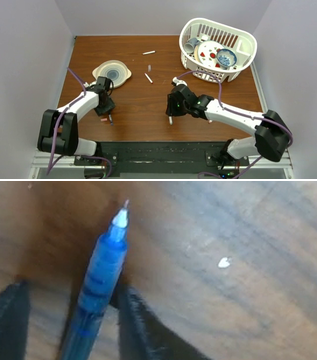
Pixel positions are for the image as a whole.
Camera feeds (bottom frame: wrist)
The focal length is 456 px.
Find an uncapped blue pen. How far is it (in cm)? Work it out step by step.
Position in the image: (88, 324)
Edge pixels: (64, 335), (93, 345)
Apparent span = sqrt((93 - 64)^2 + (345 - 335)^2) = 31 px
Physical span ≈ 1.0 cm
Depth = focal length * physical span / apparent span = 456 * 1.0 / 31 = 14.7 cm
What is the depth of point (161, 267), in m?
0.146
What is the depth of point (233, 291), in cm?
15.0
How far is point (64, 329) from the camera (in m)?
0.157
